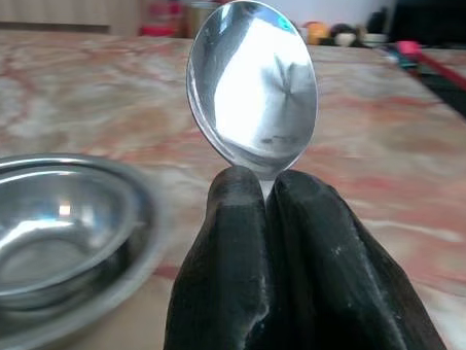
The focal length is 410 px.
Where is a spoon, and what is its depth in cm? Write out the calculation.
Position in the image: (252, 92)
Edges: (197, 33), (310, 139)
Span in pixels = √((310 - 197)² + (139 - 33)²) = 155 px
True span ≈ 4.7 cm
Depth = focal length × true span / span in pixels = 410 × 4.7 / 155 = 12.4 cm
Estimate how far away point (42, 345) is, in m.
0.153
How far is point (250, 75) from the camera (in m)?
0.122
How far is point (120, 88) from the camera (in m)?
0.541
